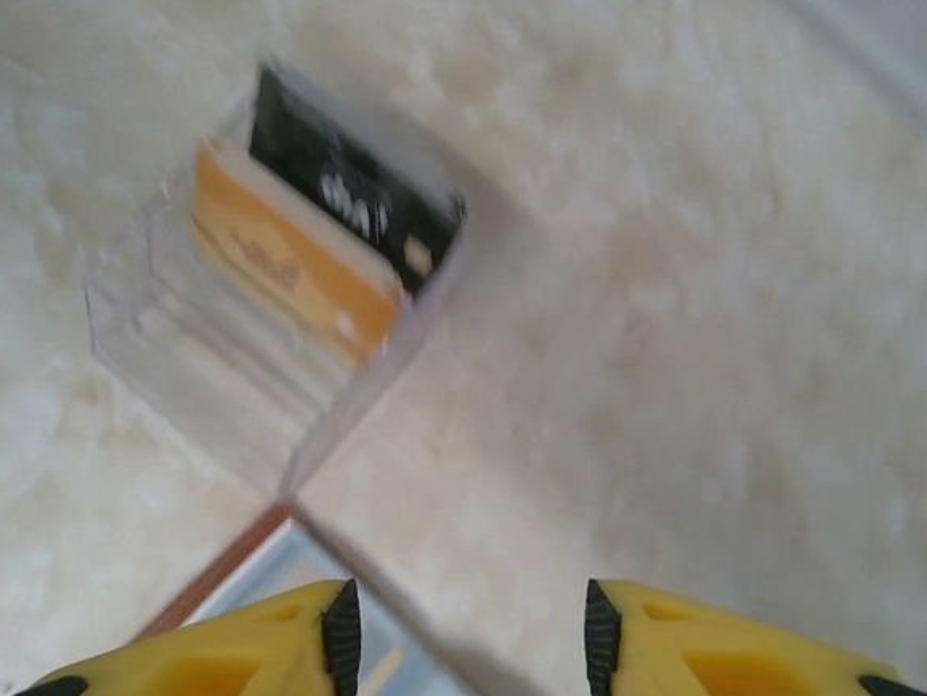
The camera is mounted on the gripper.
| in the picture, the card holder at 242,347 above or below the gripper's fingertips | Above. |
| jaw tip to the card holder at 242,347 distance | 20.8 centimetres. |
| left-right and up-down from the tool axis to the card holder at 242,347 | 9.8 centimetres to the left and 3.6 centimetres down. |
